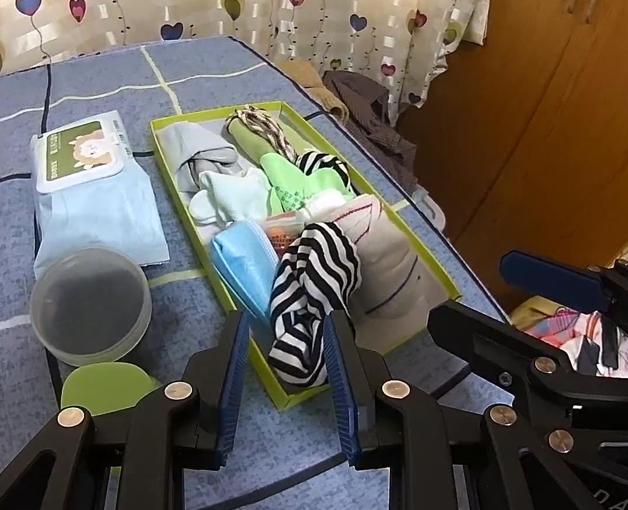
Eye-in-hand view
* **distant one of the surface at [96, 427], the surface at [250, 355]:** surface at [250, 355]
* **distance camera to the surface at [265, 238] (m):** 0.220
* **greater camera distance (the surface at [16, 246], the surface at [525, 375]):** surface at [16, 246]
* **greater camera distance (the surface at [333, 433], the surface at [322, 505]):** surface at [333, 433]
